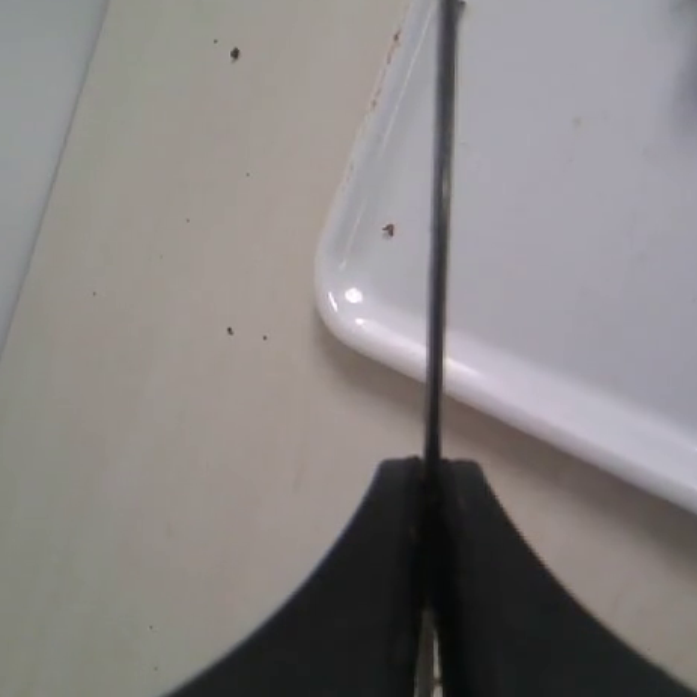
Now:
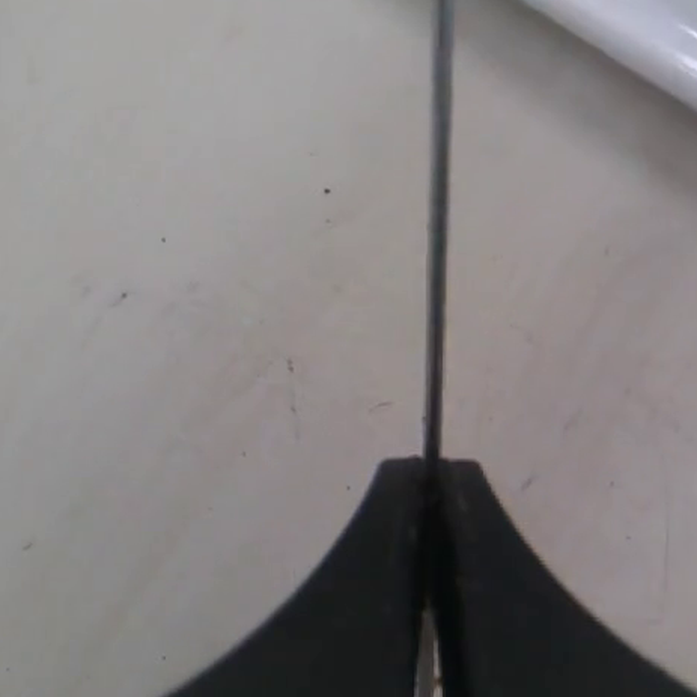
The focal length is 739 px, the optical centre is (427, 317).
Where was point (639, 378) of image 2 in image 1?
out of view
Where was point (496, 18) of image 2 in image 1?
[496, 431]
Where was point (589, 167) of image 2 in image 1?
[609, 562]
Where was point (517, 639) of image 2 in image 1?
on the gripper
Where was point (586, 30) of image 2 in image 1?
[567, 442]
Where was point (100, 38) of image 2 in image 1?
[211, 493]
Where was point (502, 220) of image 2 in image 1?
hidden
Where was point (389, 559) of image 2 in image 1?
on the gripper
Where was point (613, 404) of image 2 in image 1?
out of view
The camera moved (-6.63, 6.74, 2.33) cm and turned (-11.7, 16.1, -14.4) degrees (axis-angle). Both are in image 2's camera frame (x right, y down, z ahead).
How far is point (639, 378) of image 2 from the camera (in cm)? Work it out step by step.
Match in image 1: out of view, so can't triangulate
Estimated depth ≈ 19.2 cm
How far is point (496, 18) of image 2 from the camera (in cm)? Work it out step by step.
Match in image 1: (496, 431)
Lens distortion: small
Corrected for the turn = (496, 431) rotated by (11.7, -16.1, 14.4) degrees = (277, 268)
Parallax in y = 268 − 18 = 250 px
Pixels from centre = 268 − 317 = -49 px
Depth = (focal length × move down − pixels from centre × move ahead) ÷ parallax = (739 × 6.74 − (-49) × 2.33) ÷ 250 = (4980.86 − (-114.17)) ÷ 250 = 5095.03 ÷ 250 = 20.4 cm
